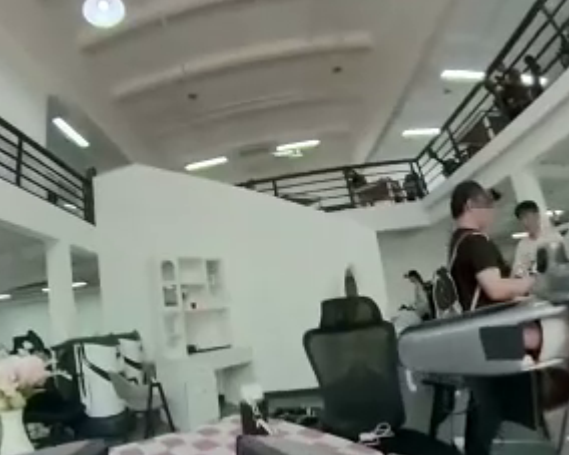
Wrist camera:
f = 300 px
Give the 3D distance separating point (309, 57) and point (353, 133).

~2.05 m

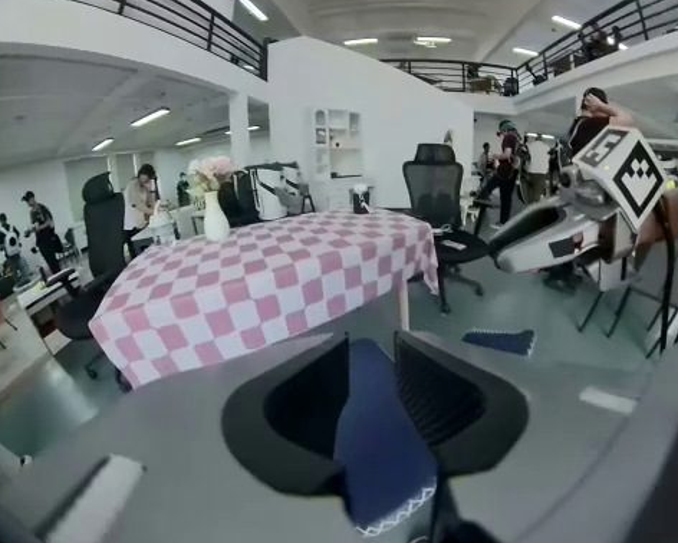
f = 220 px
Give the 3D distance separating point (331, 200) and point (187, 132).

~4.94 m

